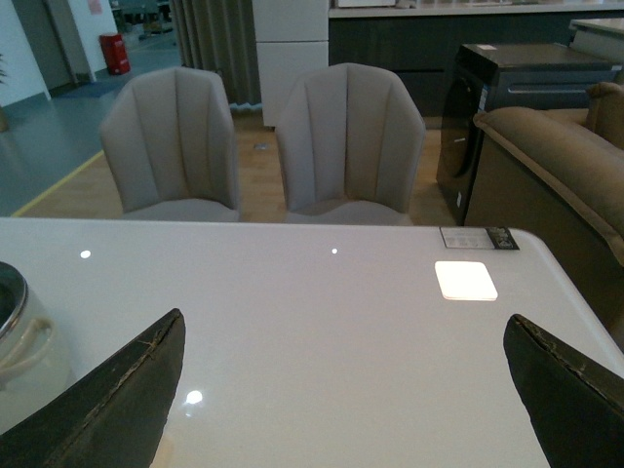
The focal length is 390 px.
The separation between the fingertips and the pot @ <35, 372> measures forty-one centimetres.
